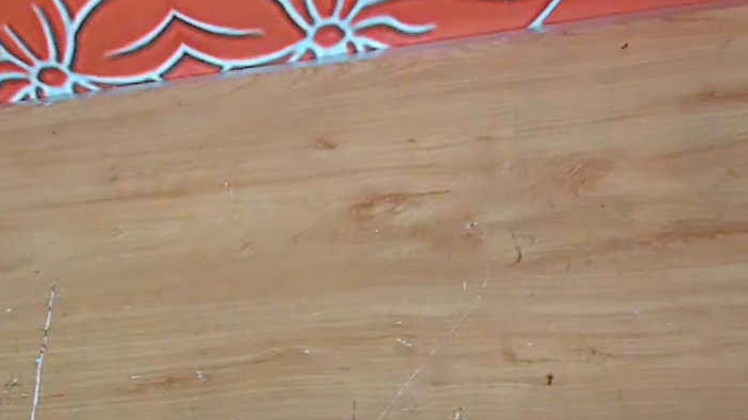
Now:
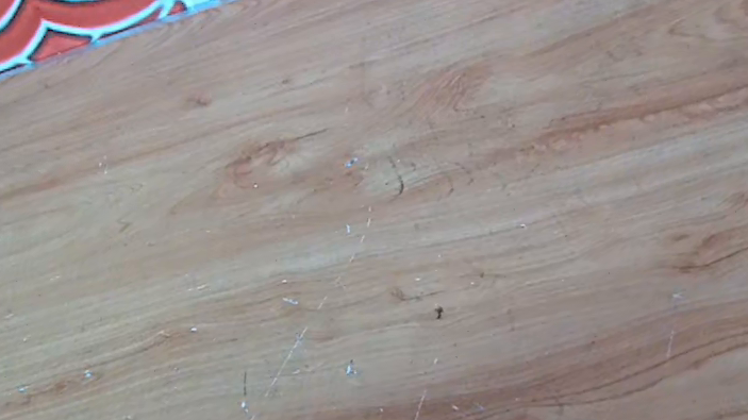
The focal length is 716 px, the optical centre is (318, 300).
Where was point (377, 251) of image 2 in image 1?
[491, 311]
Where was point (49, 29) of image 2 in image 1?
[186, 53]
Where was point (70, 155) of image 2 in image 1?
[198, 171]
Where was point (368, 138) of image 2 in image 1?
[490, 206]
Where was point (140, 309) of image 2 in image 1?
[256, 324]
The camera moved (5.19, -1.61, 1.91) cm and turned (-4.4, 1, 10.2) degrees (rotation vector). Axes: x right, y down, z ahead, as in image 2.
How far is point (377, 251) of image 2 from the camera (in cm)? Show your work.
In image 1: (491, 311)
Lens distortion: small
Corrected for the turn = (491, 311) rotated by (4.4, -1, -10.2) degrees = (473, 227)
Disparity in x = 473 - 377 = 96 px
Pixels from centre = 473 - 318 = 155 px
Depth = (focal length * move right - pixels from centre * move ahead) / disparity = (716 * 5.19 - 155 * 1.91) / 96 = (3716.04 - 296.05) / 96 = 3419.99 / 96 = 35.6 cm
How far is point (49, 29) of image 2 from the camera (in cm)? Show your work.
In image 1: (186, 53)
Lens distortion: small, but non-square pixels can throw off triangulation
Depth by eye ≈ 53.9 cm
